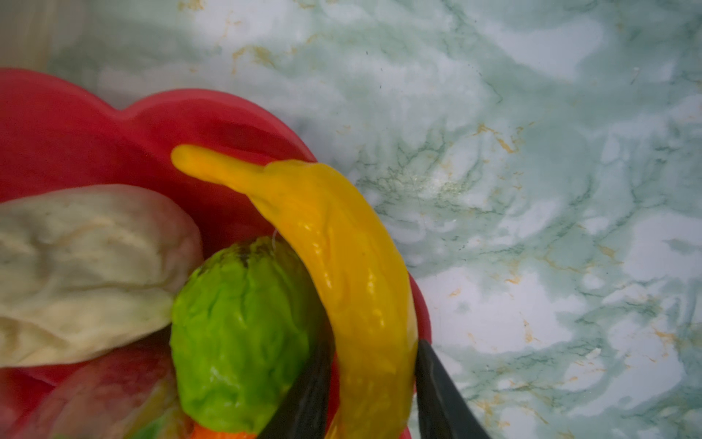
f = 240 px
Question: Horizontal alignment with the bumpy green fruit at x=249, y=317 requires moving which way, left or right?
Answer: left

